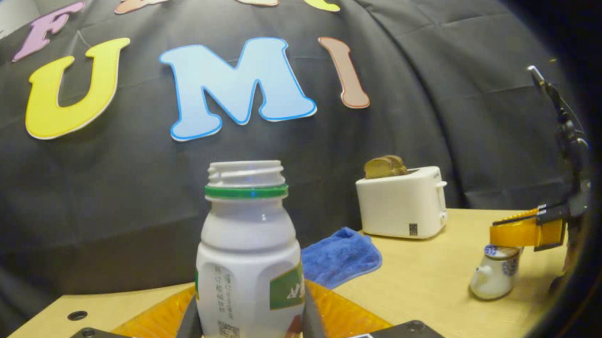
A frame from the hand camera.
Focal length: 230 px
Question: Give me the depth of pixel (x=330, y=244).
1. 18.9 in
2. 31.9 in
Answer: 1

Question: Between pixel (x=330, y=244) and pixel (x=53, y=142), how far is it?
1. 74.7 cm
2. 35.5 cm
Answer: 1

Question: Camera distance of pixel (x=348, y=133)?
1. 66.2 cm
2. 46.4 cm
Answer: 1

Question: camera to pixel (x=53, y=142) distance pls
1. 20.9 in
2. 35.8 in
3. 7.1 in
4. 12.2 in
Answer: 4

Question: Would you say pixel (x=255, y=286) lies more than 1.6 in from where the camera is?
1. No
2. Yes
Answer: 2

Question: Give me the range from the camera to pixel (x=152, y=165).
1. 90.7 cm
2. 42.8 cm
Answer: 2

